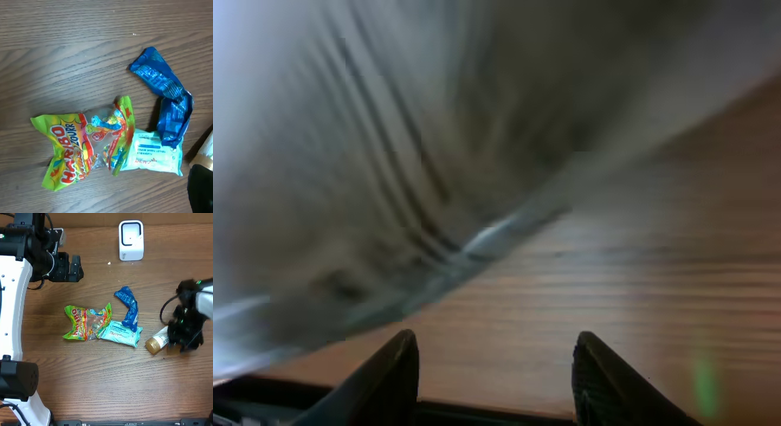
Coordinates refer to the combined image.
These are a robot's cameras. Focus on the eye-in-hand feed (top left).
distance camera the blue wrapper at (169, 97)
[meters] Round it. The blue wrapper at (169, 97) sits 0.34 m from the camera.
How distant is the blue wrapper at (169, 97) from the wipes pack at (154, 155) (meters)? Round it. The estimated distance from the blue wrapper at (169, 97) to the wipes pack at (154, 155) is 0.10 m.
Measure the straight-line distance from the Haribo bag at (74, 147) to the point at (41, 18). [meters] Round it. The direct distance between the Haribo bag at (74, 147) and the point at (41, 18) works out to 0.21 m.
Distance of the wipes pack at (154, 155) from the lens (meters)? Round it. From the viewpoint of this photo, the wipes pack at (154, 155) is 0.35 m away.
